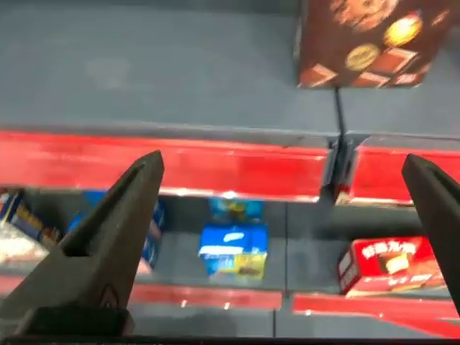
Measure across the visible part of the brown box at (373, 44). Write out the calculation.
True span ≈ 9.2 cm
Endpoints: (297, 44), (440, 44)
Span in pixels = 440 − 297 = 143 px
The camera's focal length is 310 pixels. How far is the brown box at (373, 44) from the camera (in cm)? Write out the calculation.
Distance from the camera = focal length × true span ÷ span in pixels = 310 × 9.2 ÷ 143 = 19.9 cm
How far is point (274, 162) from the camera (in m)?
0.207
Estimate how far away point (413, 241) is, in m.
0.484
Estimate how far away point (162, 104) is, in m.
0.218
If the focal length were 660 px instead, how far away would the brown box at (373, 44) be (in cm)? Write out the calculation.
Distance from the camera = focal length × true span ÷ span in pixels = 660 × 9.2 ÷ 143 = 42.5 cm
